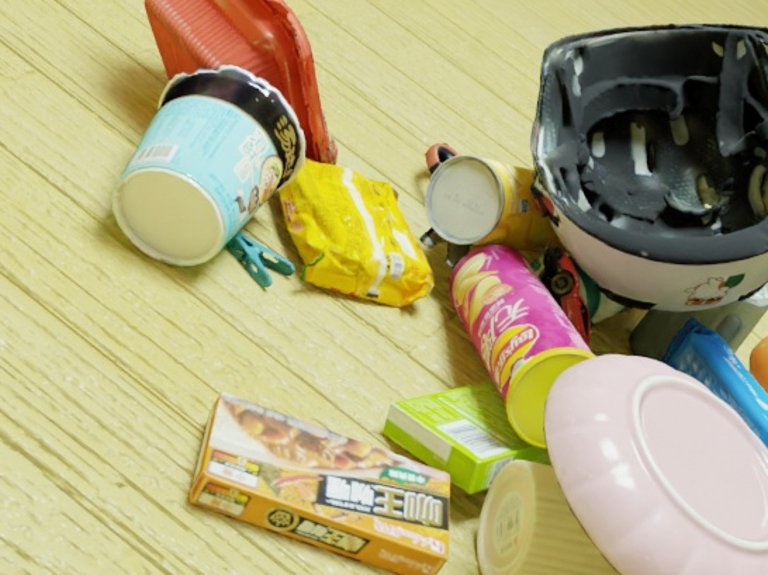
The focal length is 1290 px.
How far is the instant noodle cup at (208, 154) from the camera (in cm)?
89.1
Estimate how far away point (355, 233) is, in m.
0.958
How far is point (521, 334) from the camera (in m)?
0.876
